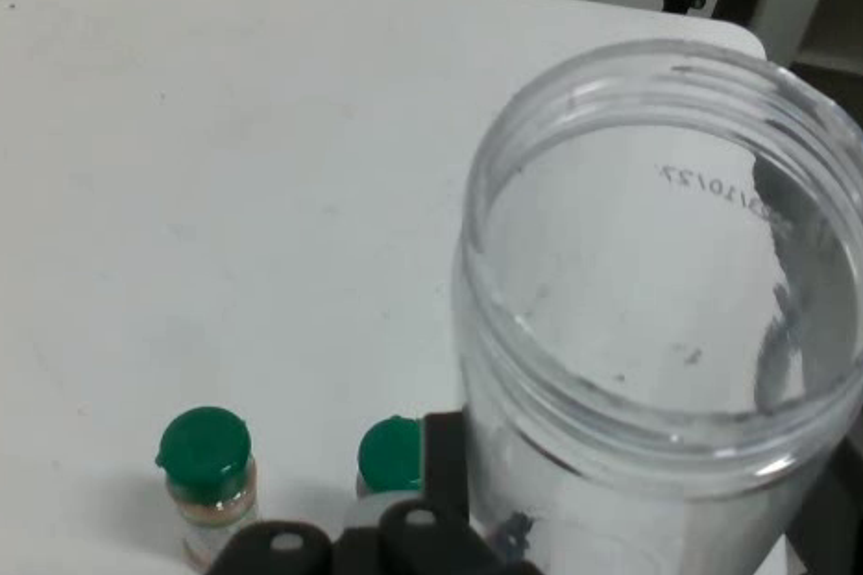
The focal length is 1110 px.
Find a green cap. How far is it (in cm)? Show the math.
Position in the image: (202, 457)
Endpoints: (190, 500), (218, 408)
Size in pixels = sqrt((218 - 190)**2 + (500 - 408)**2) = 96 px
Real size ~ 3.9 cm
Depth = focal length * real size / size in pixels = 1110 * 3.9 / 96 = 45.1 cm
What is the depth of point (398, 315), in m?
0.623
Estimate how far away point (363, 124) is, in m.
0.701
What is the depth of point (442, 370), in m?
0.604
